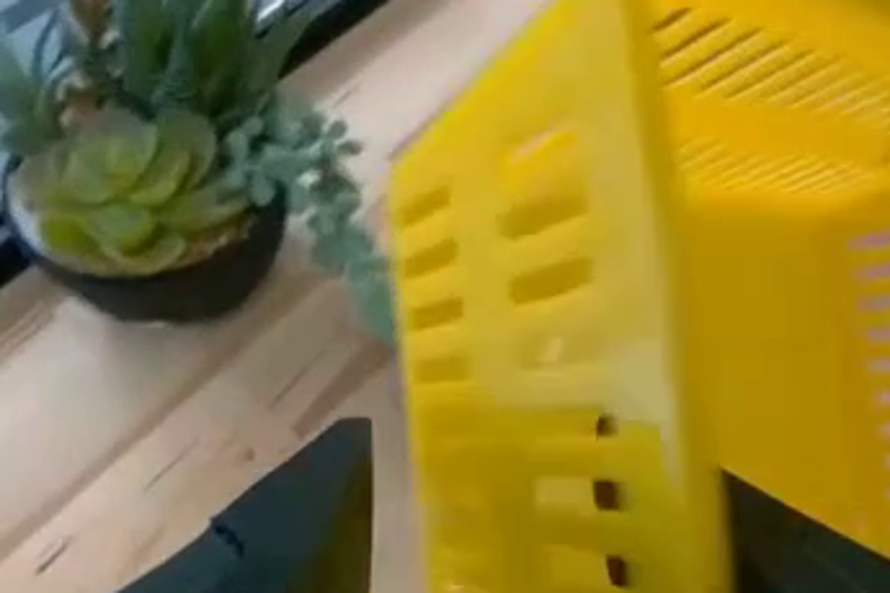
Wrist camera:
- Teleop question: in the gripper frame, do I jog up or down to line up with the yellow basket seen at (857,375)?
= down
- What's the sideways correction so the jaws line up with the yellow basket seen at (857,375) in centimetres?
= 8.8 to the right
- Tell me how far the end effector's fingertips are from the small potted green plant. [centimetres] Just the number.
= 19.4
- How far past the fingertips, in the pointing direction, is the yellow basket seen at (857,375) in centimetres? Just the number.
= 7.4
